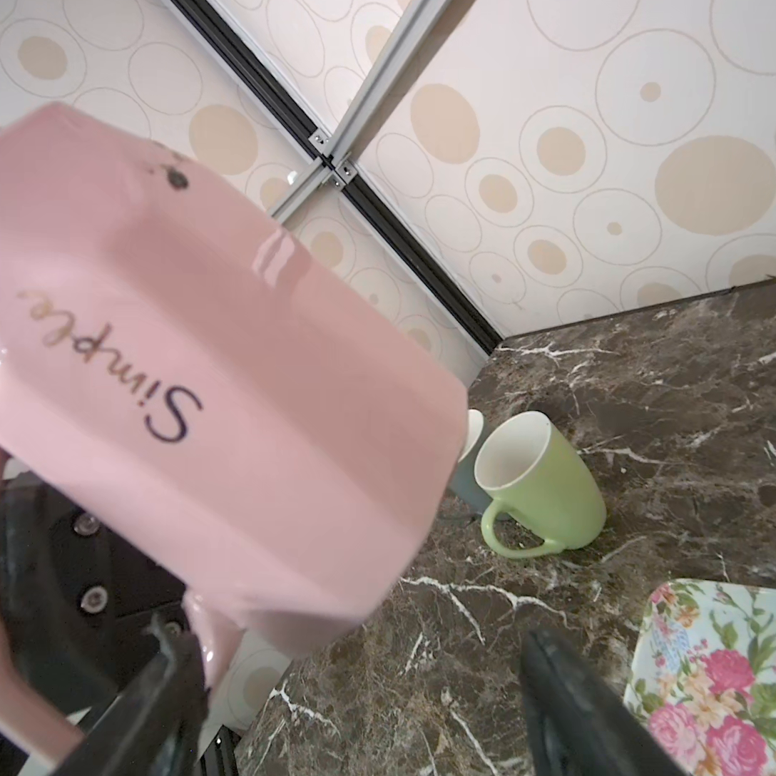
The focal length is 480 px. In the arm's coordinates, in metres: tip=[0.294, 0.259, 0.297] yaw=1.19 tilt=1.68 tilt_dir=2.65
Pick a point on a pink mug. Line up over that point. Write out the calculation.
Pink mug: pixel (145, 345)
Where the gripper would land: (361, 652)
Gap right in the picture ≈ 0.012 m (as if seen from straight overhead; perspective puts the point's pixel left of the landing spot)
Gap up in the picture ≈ 0.007 m
Picture right, in the arm's axes = (cos(yaw), sin(yaw)) = (cos(1.19), sin(1.19)) = (0.372, 0.928)
Picture up, in the arm's axes = (-sin(yaw), cos(yaw)) = (-0.928, 0.372)
Move = gap right × picture right + gap up × picture up = 0.012 × (0.372, 0.928) + 0.007 × (-0.928, 0.372) = (-0.002, 0.014) m
New position = tip + move = (0.294, 0.259) + (-0.002, 0.014) = (0.292, 0.273) m
Distance to move = √((-0.002)² + 0.014²) = 0.014 m
Already lined up (within 0.02 m)? 0.014 < 0.02, so yes
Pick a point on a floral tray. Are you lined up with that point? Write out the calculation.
Floral tray: pixel (730, 693)
Where the gripper would land: (361, 652)
Gap right in the picture ≈ 0.036 m
Gap up in the picture ≈ 0.136 m (as if seen from straight overhead; perspective puts the point's pixel below the landing spot)
Picture right, in the arm's axes = (cos(yaw), sin(yaw)) = (cos(1.19), sin(1.19)) = (0.372, 0.928)
Picture up, in the arm's axes = (-sin(yaw), cos(yaw)) = (-0.928, 0.372)
Move = gap right × picture right + gap up × picture up = 0.036 × (0.372, 0.928) + 0.136 × (-0.928, 0.372) = (-0.113, 0.084) m
New position = tip + move = (0.294, 0.259) + (-0.113, 0.084) = (0.181, 0.343) m
Distance to move = √((-0.113)² + 0.084²) = 0.141 m
Lined up (within 0.02 m)? 0.141 ≥ 0.02, so no
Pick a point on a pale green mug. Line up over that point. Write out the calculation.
Pale green mug: pixel (535, 476)
Where the gripper would land: (361, 652)
Gap right in the picture ≈ 0.023 m
Gap up in the picture ≈ 0.273 m
Picture right, in the arm's axes = (cos(yaw), sin(yaw)) = (cos(1.19), sin(1.19)) = (0.372, 0.928)
Picture up, in the arm's axes = (-sin(yaw), cos(yaw)) = (-0.928, 0.372)
Move = gap right × picture right + gap up × picture up = 0.023 × (0.372, 0.928) + 0.273 × (-0.928, 0.372) = (-0.245, 0.123) m
New position = tip + move = (0.294, 0.259) + (-0.245, 0.123) = (0.049, 0.382) m
Distance to move = √((-0.245)² + 0.123²) = 0.274 m
Already lined up (within 0.02 m)? 0.274 ≥ 0.02, so no
